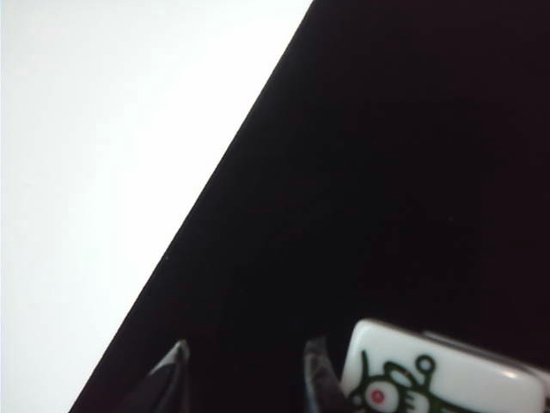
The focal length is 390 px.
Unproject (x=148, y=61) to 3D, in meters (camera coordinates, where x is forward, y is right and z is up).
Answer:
(0.215, -0.073, 0.080)

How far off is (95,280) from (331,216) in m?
0.121

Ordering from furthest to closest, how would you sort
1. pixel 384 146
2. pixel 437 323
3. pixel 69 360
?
pixel 69 360, pixel 384 146, pixel 437 323

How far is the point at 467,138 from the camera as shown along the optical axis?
145 millimetres

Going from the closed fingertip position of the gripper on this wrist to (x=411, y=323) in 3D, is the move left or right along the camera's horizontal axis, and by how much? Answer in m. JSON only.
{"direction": "right", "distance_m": 0.054}

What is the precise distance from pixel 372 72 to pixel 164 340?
0.473ft

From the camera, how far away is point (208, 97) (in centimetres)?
19.5

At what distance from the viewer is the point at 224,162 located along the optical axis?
0.180 meters

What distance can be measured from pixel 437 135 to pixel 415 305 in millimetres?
64

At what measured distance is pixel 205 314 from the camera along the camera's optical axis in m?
0.165

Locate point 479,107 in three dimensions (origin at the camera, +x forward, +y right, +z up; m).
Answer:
(0.147, 0.074, 0.037)

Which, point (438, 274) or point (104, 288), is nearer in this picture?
point (438, 274)

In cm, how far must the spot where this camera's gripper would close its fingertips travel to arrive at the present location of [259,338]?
6.1

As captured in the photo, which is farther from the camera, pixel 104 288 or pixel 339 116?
pixel 104 288

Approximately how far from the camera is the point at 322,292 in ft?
0.492

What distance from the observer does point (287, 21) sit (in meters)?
0.189

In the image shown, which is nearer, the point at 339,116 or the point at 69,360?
the point at 339,116

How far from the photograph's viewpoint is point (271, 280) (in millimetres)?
158

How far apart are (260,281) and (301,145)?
6.0 centimetres

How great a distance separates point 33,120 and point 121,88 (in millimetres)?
65

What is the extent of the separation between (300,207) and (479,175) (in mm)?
67

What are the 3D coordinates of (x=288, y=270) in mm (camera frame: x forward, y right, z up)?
(157, 2, -25)

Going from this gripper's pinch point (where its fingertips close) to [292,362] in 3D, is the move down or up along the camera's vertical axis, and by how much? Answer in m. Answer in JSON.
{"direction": "down", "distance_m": 0.021}

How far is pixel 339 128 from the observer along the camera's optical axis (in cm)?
16.4

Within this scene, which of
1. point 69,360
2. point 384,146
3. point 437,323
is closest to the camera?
point 437,323

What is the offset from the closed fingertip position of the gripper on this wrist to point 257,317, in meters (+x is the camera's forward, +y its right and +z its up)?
(0.062, -0.001, -0.006)

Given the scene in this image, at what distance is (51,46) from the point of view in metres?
0.246
